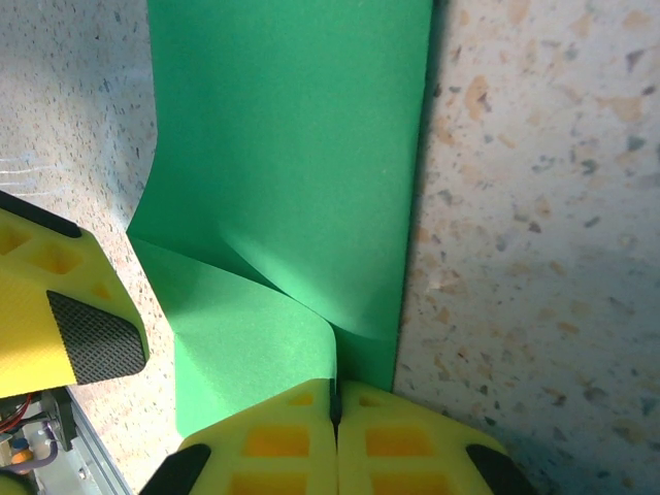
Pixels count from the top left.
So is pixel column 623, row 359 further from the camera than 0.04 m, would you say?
Yes.

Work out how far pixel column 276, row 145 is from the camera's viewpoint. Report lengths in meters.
0.088

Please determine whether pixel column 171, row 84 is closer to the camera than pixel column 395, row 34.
No.

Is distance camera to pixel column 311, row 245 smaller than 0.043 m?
No.

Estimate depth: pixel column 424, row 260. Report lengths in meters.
0.071

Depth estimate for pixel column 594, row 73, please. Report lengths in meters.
0.049

